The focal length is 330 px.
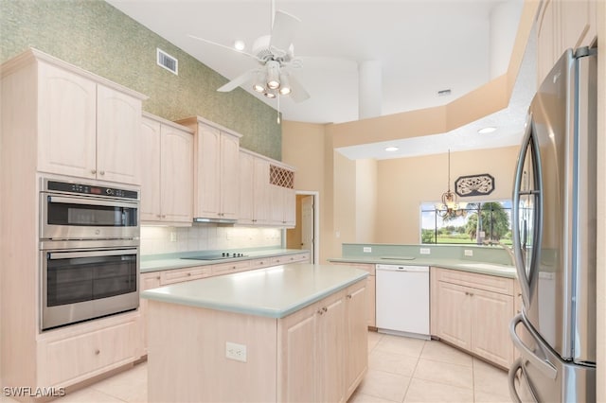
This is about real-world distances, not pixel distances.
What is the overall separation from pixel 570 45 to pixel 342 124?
3212mm

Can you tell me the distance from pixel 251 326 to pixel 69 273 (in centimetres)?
174

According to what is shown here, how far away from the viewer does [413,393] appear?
101 inches

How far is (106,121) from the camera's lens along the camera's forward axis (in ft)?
9.00

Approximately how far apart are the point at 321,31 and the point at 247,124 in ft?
7.27

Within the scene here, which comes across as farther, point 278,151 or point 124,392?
point 278,151

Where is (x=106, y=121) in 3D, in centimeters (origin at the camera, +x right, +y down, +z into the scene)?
(-163, -66, 274)

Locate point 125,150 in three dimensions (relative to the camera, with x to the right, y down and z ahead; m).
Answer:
(-1.55, -0.44, 2.89)

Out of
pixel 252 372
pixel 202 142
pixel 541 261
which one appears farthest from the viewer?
pixel 202 142

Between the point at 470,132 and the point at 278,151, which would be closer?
the point at 470,132

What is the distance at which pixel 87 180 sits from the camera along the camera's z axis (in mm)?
2592

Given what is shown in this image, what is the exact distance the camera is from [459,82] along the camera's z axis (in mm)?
4992

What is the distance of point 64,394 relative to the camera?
2426mm

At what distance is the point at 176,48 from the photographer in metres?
4.12

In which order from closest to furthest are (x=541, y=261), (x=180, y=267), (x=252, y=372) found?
(x=541, y=261), (x=252, y=372), (x=180, y=267)

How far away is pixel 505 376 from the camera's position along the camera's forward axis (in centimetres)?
286

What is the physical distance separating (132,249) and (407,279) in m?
2.92

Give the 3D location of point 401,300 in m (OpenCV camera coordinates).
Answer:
(1.16, 1.16, 3.86)

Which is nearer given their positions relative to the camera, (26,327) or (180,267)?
(26,327)

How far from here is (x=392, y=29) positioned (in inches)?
146

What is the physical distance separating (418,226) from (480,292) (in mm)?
5536

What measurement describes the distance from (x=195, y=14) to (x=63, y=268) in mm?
2767

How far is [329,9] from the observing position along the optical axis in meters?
3.39
